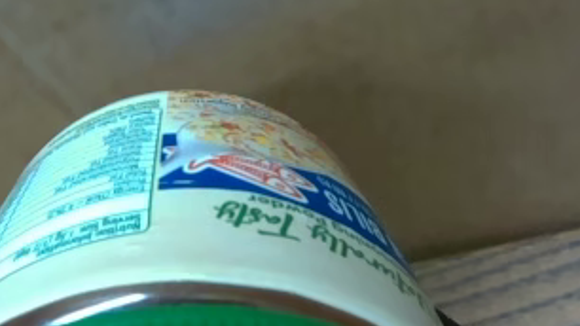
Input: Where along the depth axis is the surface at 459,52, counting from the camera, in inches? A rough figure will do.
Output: 6 inches
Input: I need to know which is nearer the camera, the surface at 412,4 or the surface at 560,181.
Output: The surface at 412,4
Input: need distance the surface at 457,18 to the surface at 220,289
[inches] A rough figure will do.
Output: 5 inches
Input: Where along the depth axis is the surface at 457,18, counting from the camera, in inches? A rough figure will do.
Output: 6 inches
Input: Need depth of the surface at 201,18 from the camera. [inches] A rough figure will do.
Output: 6 inches
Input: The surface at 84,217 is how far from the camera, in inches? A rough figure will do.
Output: 3 inches
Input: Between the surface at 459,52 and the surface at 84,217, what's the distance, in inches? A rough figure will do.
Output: 5 inches
